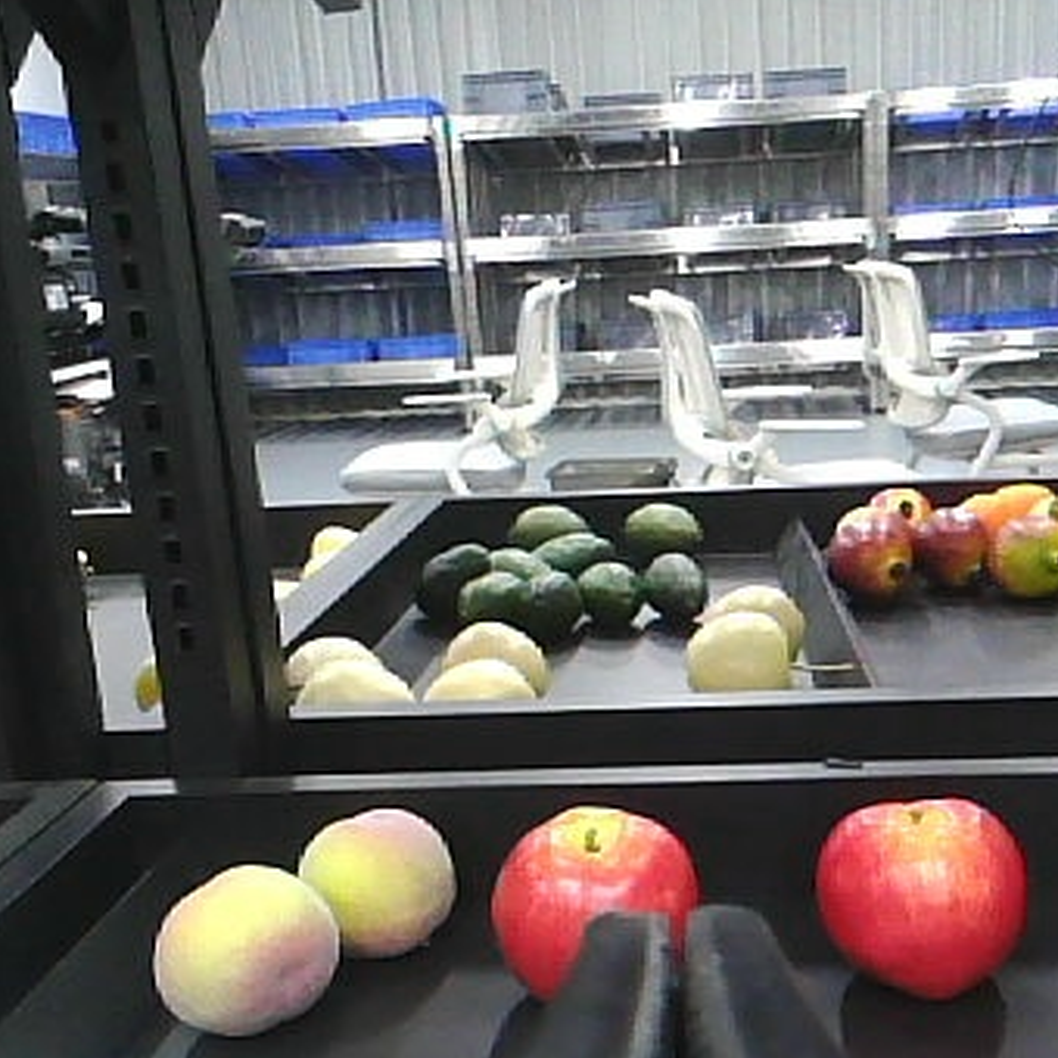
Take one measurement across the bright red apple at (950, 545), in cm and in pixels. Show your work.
Physical span ~ 7.3 cm
Endpoints: (950, 508), (950, 586)
Apparent span = 586 - 508 = 78 px
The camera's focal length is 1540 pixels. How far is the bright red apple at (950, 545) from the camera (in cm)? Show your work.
Depth = focal length * physical span / apparent span = 1540 * 7.3 / 78 = 144.1 cm
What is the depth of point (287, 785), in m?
0.854
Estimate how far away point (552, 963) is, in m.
0.698
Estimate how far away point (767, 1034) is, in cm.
9.5
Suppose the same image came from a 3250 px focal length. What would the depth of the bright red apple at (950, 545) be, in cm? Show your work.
Depth = focal length * physical span / apparent span = 3250 * 7.3 / 78 = 304.2 cm
